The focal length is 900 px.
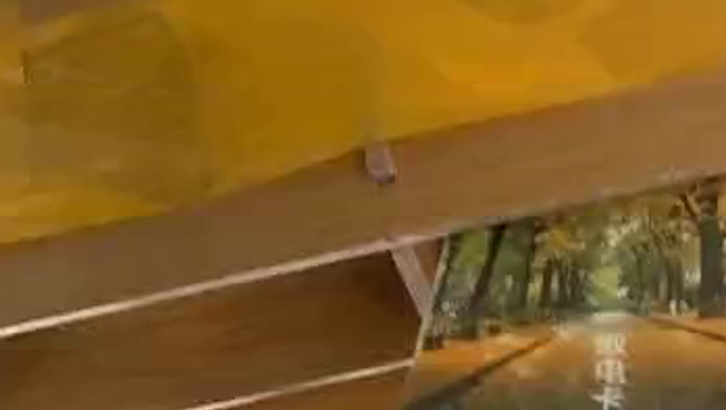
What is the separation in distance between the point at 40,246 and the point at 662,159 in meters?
0.104

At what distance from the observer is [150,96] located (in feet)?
0.525

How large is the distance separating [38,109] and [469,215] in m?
0.081

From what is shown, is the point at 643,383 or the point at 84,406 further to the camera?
the point at 84,406

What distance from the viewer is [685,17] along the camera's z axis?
0.434ft

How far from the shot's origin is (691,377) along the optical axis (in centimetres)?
10.2

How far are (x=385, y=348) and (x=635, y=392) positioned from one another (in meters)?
0.065

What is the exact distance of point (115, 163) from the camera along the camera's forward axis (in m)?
0.158

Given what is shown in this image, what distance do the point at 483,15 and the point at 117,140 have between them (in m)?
0.065

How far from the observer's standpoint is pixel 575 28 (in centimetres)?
13.8

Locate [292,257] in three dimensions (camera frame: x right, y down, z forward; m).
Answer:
(-0.011, 0.008, 0.142)

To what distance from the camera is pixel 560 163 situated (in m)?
0.131

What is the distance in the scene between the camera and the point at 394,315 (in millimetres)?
163

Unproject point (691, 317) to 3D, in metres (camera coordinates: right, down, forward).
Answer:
(0.041, 0.014, 0.109)

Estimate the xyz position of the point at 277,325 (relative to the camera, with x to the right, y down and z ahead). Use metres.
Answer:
(-0.016, 0.023, 0.172)

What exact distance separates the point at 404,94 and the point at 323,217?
0.023m

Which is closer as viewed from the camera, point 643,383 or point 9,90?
point 643,383

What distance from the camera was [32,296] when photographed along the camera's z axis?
0.157m

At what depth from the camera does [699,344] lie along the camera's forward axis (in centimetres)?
10.5

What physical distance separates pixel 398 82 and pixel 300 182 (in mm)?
22

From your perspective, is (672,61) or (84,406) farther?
(84,406)
